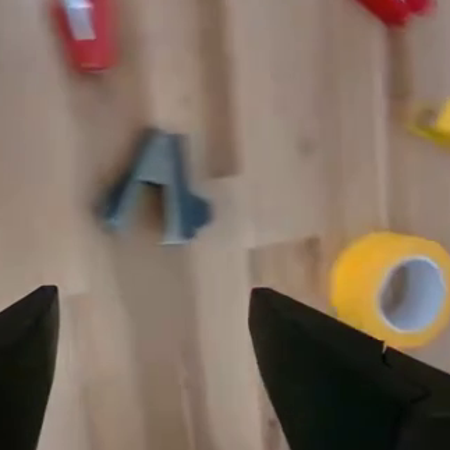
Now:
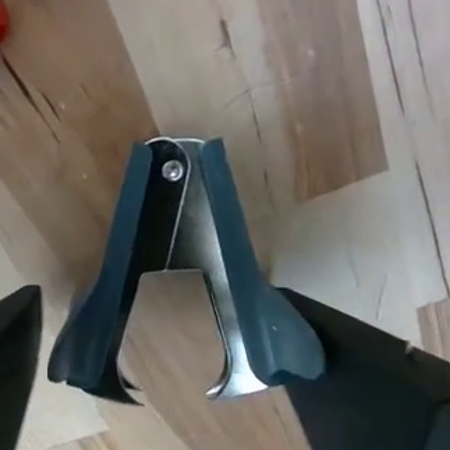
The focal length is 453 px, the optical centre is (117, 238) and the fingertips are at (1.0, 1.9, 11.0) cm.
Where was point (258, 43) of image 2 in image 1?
[197, 110]
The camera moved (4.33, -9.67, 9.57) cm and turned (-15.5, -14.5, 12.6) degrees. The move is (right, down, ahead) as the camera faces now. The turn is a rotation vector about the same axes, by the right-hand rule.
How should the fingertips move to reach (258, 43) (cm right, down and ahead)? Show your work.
In image 1: (197, 110)
Lens distortion: small
With the camera's turn undone = (197, 110) rotated by (15.5, 14.5, -12.6) degrees = (290, -87)
Shift in y = -87 − 43 = -130 px
Pixels from centre = -87 − 238 = -325 px
Depth = (focal length × move down − pixels from centre × move ahead) ÷ shift = (453 × (-9.67) − (-325) × 9.57) ÷ (-130) = (-4380.51 − (-3110.25)) ÷ (-130) = -1270.26 ÷ (-130) = 9.8 cm
Right of the camera = (x − centre x) × depth ÷ focal length = (258 − 117) × 9.8 ÷ 453 = 3.1 cm
Down from the camera = (y − centre y) × depth ÷ focal length = (43 − 238) × 9.8 ÷ 453 = -4.2 cm
Offset = (right, down, depth) − fingertips = (3.1, -4.2, 9.8) − (1.0, 1.9, 11.0) = (2.1, -6.1, -1.2) cm
Between the fingers? no
